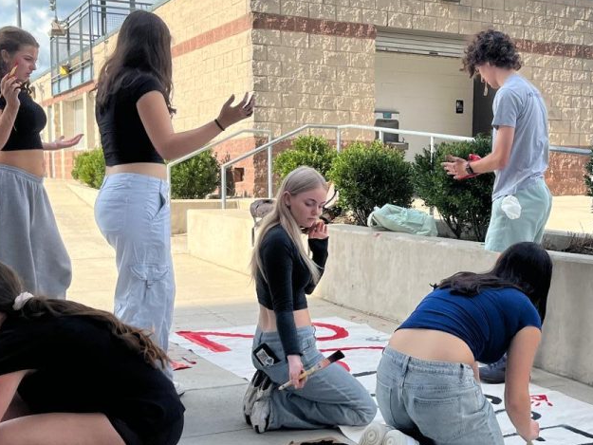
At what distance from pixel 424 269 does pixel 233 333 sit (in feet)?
5.14

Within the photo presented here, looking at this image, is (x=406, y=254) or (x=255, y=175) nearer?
(x=406, y=254)

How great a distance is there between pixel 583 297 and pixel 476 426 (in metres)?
2.15

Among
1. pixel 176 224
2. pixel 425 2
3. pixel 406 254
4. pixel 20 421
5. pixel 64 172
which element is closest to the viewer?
pixel 20 421

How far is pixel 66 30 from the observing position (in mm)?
27580

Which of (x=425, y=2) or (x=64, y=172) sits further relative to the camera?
(x=64, y=172)

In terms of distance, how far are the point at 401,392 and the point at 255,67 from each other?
11905mm

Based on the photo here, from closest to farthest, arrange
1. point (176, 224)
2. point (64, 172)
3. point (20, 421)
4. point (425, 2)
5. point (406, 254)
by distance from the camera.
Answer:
point (20, 421) → point (406, 254) → point (176, 224) → point (425, 2) → point (64, 172)

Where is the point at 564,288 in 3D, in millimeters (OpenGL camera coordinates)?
(1691, -416, -5181)

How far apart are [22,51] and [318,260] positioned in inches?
68.7

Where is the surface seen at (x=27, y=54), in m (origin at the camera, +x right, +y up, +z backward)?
(-1.28, 0.80, -4.35)

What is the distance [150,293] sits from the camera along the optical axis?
4082 millimetres

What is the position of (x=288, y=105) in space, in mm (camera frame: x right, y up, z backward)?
(-109, 2002, -14876)

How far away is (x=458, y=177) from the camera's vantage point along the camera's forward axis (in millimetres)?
5243

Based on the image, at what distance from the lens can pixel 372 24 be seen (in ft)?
50.7

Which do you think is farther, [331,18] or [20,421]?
[331,18]

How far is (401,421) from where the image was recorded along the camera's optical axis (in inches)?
129

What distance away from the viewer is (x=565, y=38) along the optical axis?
1683 centimetres

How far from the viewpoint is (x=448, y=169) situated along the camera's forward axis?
520 centimetres

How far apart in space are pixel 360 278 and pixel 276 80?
7864 mm

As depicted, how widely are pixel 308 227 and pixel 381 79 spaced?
1292 cm

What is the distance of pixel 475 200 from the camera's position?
685 centimetres

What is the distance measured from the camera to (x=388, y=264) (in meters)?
7.14
